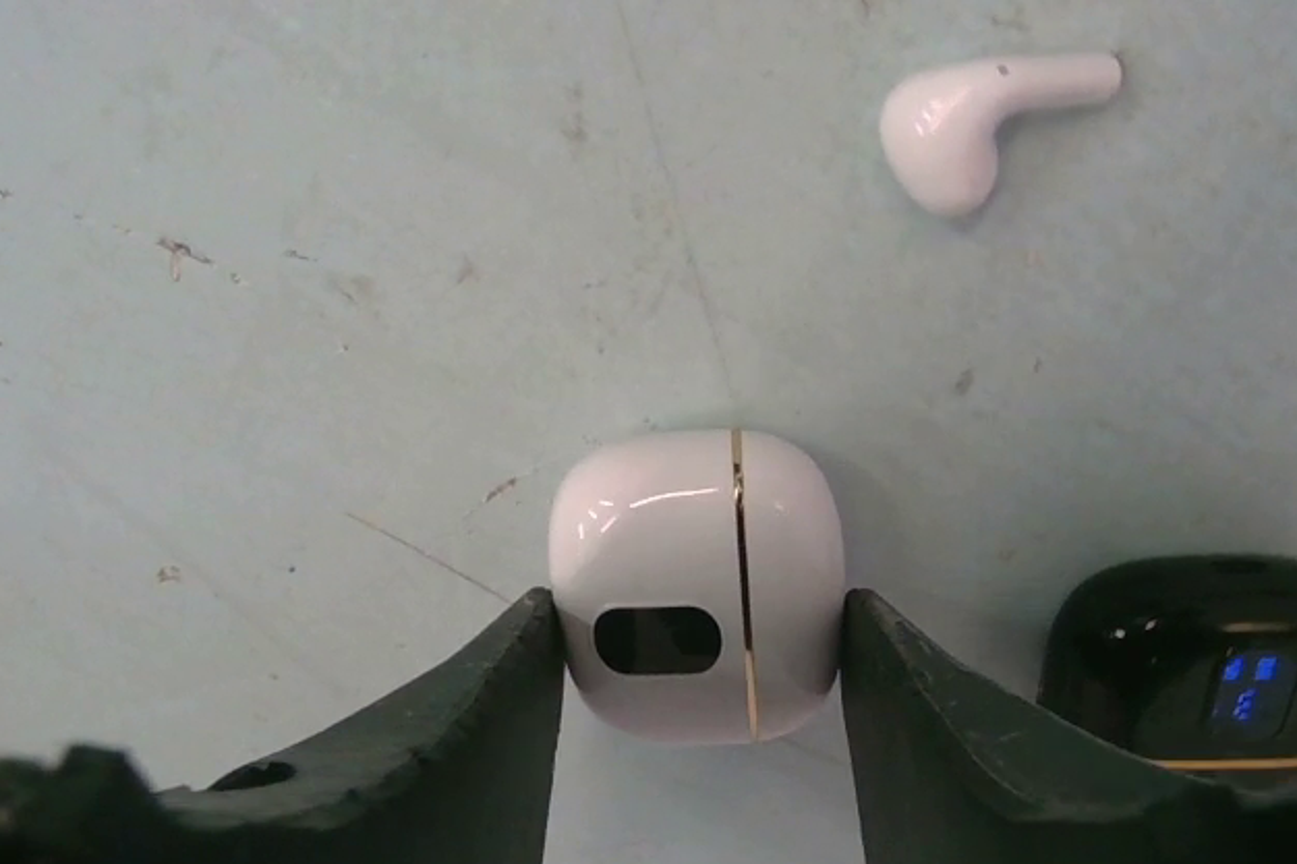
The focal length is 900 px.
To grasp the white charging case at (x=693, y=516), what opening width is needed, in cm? My estimate is 4.3 cm.
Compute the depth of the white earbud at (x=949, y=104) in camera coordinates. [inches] Approximately 4.3 in.
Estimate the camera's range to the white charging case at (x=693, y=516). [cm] Around 12.7 cm.
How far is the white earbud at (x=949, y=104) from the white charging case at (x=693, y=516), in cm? Somewhere around 6.3 cm.
